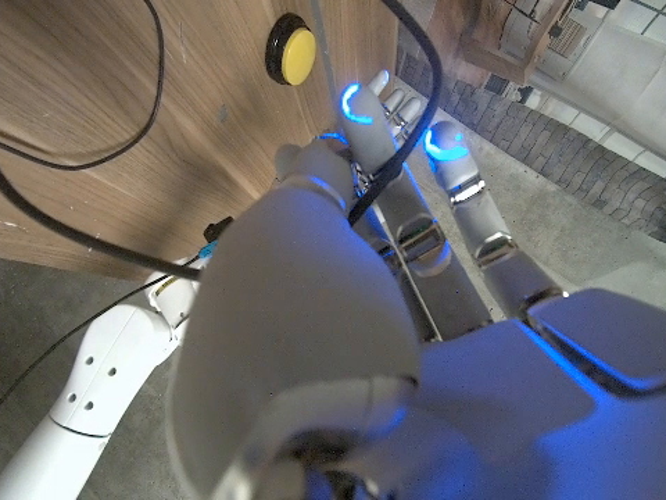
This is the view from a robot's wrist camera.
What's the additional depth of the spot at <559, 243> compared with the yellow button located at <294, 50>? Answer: 35.3 centimeters.
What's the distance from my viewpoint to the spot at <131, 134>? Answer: 35.2 centimeters.
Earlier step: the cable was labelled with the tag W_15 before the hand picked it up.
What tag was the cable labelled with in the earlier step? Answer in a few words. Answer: Tag W_15
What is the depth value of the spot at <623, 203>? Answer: 72.9 centimeters.
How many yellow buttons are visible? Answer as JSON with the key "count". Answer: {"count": 1}
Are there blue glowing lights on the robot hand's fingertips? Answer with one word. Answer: Yes
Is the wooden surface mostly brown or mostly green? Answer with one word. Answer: Brown
